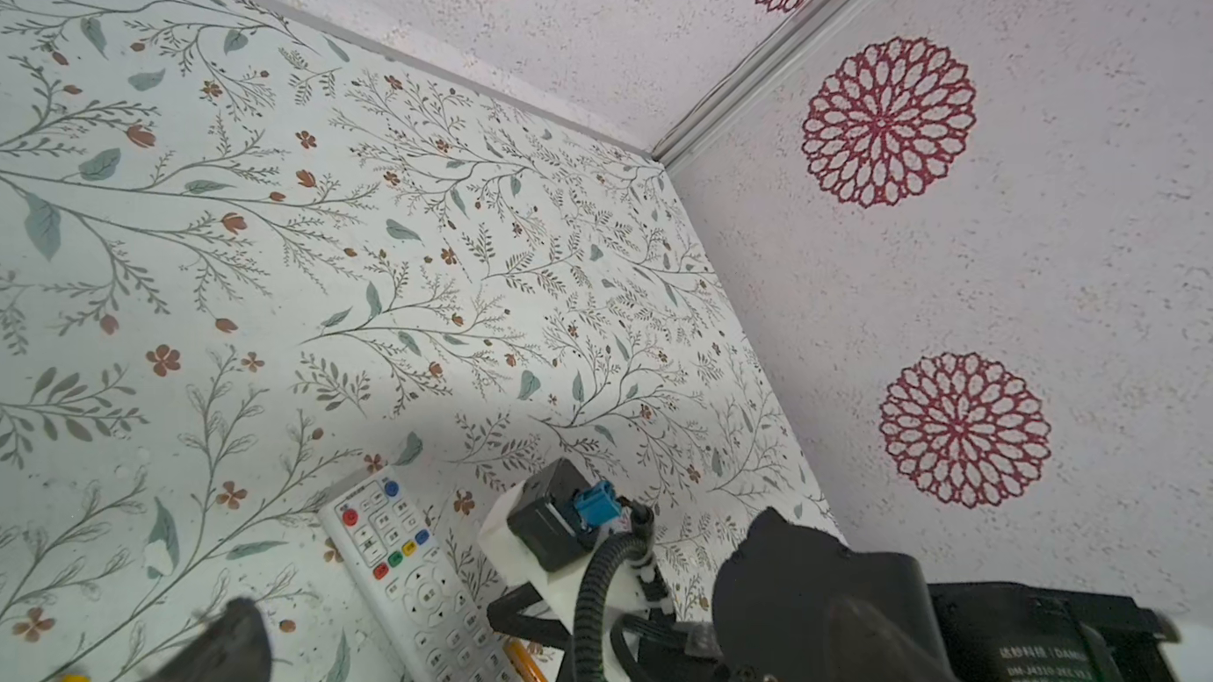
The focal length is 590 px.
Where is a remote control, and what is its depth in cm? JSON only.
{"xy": [418, 600], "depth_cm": 34.7}
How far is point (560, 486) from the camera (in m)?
0.26
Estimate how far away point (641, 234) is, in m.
0.78
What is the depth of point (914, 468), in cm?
74.0
